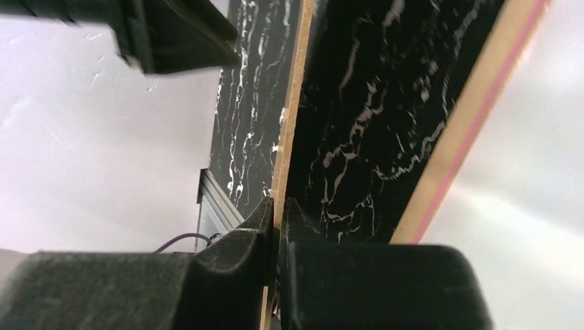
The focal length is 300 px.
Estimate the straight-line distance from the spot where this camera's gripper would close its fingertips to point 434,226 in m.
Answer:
0.156

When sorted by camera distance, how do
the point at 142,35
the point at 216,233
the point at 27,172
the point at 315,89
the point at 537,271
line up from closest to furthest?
1. the point at 537,271
2. the point at 142,35
3. the point at 315,89
4. the point at 27,172
5. the point at 216,233

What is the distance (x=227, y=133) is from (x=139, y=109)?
0.168 m

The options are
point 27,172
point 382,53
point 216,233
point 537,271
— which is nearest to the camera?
point 537,271

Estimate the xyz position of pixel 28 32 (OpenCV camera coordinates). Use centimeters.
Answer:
(-38.3, -19.7, 42.9)

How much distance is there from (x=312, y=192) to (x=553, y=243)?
0.233 meters

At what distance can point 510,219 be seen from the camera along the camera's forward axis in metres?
0.196

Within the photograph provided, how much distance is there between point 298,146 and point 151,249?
521 mm

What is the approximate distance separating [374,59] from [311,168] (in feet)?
0.475

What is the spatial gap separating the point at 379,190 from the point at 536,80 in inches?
5.70

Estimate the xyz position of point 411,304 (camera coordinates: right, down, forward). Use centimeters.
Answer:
(1.2, 1.4, 3.0)

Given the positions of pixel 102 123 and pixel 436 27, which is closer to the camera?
pixel 436 27

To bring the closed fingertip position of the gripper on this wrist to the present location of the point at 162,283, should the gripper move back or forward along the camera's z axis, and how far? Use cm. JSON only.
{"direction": "back", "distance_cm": 11.8}

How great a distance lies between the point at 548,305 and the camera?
0.598ft

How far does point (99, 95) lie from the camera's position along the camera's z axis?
1.673ft

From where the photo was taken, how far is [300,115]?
1.248ft

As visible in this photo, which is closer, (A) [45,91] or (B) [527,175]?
(B) [527,175]

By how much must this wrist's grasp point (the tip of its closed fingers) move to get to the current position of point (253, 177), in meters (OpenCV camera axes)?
(-0.056, -0.003, 0.343)

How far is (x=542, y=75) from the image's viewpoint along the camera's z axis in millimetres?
179

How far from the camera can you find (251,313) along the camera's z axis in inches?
2.47

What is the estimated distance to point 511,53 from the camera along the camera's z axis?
0.615 ft

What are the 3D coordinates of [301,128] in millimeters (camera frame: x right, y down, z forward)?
(12, -50, 380)

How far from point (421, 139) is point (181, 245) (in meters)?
0.671

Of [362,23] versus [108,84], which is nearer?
[362,23]

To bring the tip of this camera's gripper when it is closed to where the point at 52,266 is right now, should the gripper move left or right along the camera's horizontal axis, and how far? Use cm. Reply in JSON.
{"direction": "left", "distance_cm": 1.8}

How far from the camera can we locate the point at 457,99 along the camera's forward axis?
0.726 ft

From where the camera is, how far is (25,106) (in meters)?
0.463
